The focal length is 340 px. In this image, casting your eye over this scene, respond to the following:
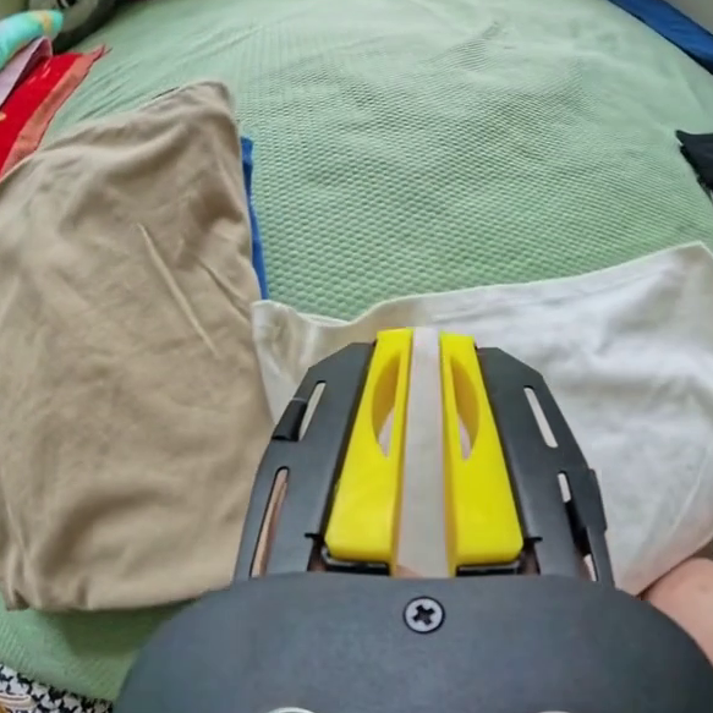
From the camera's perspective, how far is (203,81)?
0.221 meters

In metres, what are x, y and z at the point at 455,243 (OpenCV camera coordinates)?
(0.086, -0.102, 0.290)

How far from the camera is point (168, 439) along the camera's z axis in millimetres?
208

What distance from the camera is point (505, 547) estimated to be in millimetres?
59

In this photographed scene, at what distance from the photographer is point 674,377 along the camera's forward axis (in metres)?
0.231

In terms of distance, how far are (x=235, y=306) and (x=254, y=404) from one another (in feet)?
0.215

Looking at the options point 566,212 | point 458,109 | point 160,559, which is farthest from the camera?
point 458,109

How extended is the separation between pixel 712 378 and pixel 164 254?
0.495 metres

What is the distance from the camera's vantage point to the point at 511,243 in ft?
0.939

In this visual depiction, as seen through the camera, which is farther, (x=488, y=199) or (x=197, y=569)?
(x=488, y=199)

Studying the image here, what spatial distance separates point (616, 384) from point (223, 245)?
0.333 metres

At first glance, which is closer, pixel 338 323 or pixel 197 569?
pixel 197 569

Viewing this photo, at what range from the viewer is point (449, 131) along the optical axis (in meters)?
0.333

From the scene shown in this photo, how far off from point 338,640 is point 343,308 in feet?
0.801

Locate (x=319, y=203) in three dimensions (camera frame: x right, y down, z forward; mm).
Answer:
(-39, -144, 313)

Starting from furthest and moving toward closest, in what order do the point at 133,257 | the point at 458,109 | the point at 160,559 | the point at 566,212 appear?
the point at 458,109 > the point at 566,212 > the point at 133,257 > the point at 160,559

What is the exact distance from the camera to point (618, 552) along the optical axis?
0.192 meters

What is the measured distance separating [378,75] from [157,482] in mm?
522

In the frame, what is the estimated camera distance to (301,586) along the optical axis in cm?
5.2

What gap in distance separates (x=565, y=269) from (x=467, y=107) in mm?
256

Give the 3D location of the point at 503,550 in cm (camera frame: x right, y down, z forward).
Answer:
(2.8, 4.0, 5.9)

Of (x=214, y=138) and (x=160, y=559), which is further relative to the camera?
(x=214, y=138)

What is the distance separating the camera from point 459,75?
38.5cm
